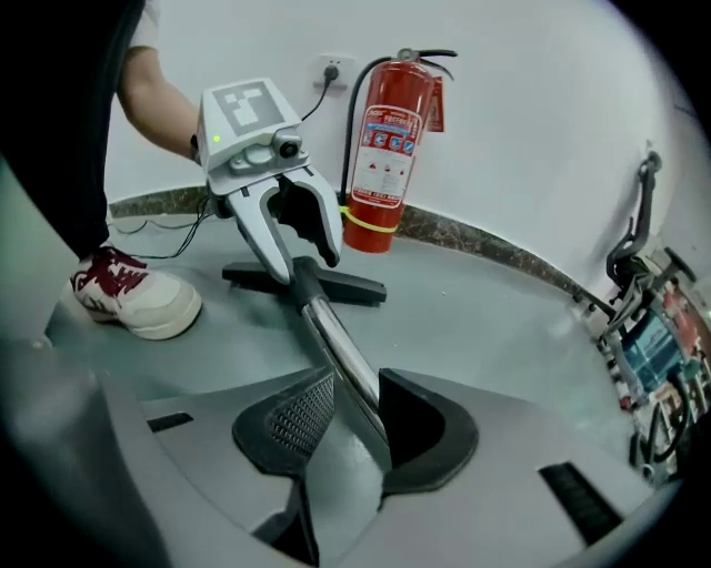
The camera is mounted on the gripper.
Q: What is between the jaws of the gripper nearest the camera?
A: A shiny metal pole
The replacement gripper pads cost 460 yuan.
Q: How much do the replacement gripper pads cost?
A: The replacement gripper pads cost 460 yuan.
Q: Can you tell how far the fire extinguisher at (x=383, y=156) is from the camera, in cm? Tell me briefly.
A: Estimated at 27.3 cm.
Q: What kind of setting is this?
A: Indoors, by a white wall
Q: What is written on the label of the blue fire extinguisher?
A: The fire extinguisher is red, not blue, and the writing on its label is too unclear to read.
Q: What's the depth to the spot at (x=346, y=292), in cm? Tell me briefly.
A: Looks like 25.3 cm.
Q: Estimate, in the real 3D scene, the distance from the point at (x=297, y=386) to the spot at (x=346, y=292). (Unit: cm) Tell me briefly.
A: Around 18.2 cm, point to point.
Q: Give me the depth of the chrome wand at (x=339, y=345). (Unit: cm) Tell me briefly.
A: Around 15.0 cm.
